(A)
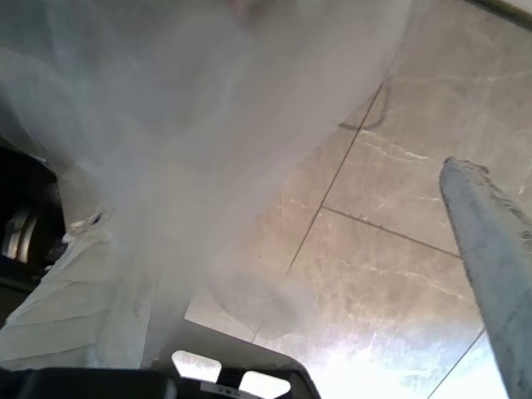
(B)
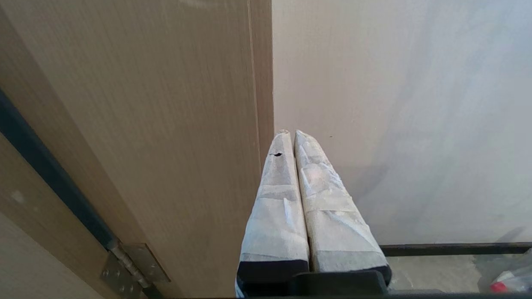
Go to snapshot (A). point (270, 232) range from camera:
72 centimeters
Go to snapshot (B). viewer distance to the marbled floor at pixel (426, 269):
73 centimeters
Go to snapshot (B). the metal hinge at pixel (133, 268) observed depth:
46 centimeters
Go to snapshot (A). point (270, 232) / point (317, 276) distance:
12 centimeters
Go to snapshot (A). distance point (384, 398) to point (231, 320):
37 centimeters
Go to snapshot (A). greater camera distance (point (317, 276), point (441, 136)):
point (317, 276)
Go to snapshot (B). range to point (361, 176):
56 centimeters
